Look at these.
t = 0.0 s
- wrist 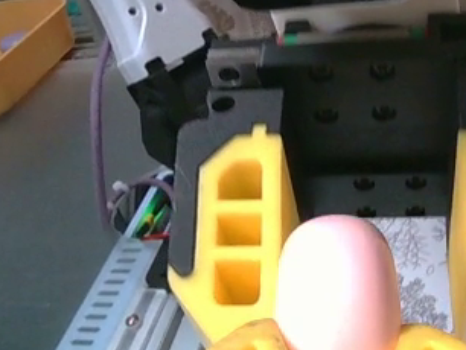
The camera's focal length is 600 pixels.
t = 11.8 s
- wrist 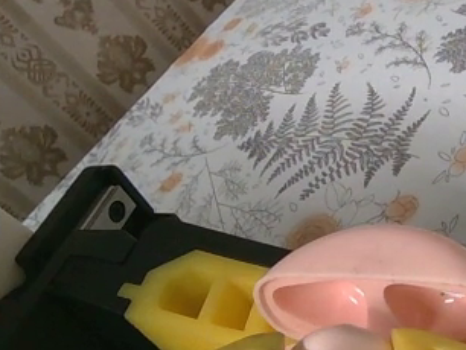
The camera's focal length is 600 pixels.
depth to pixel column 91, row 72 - 27.2 inches
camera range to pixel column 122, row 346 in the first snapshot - 17.4 inches
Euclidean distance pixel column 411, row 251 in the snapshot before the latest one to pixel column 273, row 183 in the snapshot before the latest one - 12.6 inches
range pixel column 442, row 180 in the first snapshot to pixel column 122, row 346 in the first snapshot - 13.0 inches
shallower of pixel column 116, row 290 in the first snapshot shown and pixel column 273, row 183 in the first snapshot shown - pixel column 273, row 183 in the first snapshot shown
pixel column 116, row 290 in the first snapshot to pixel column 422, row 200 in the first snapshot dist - 14.0 inches
